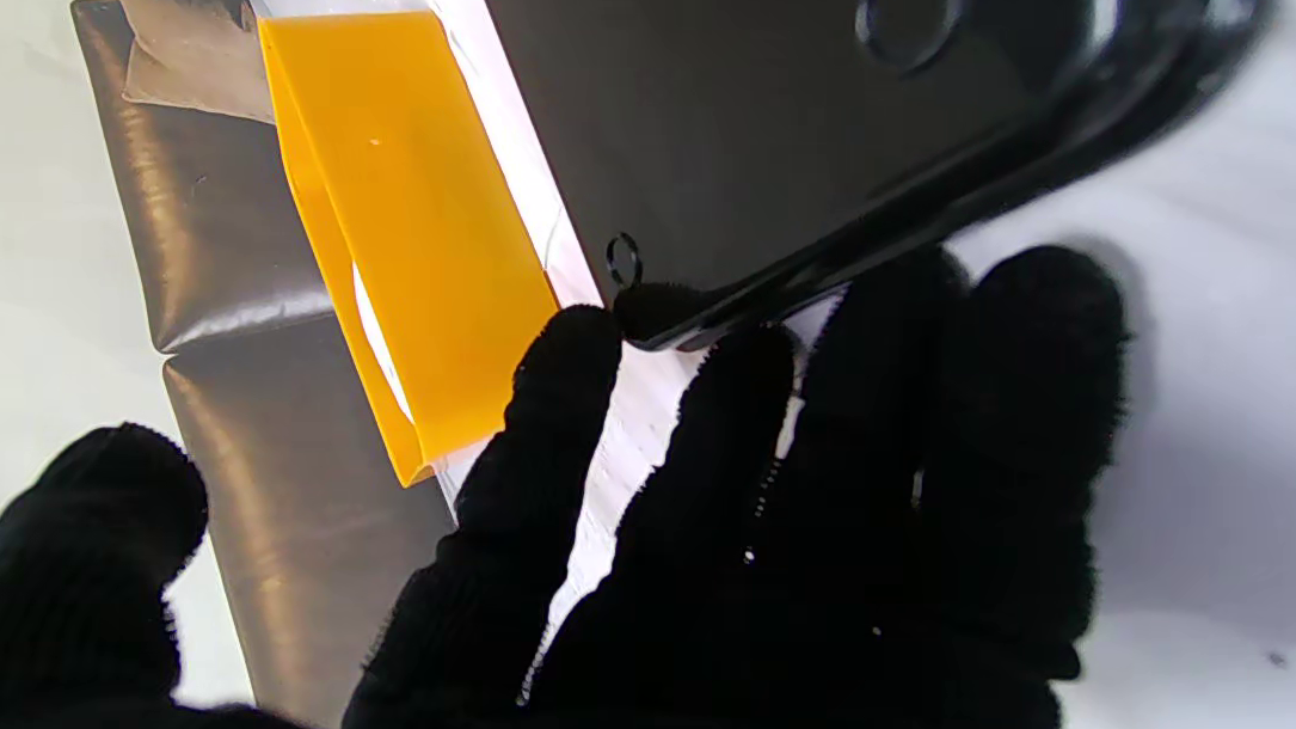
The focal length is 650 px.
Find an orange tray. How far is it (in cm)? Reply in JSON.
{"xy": [416, 253], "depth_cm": 20.7}
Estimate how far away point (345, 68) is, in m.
0.218
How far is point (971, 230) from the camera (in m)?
0.102
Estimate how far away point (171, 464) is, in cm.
10.3
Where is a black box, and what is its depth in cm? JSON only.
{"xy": [750, 108], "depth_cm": 12.2}
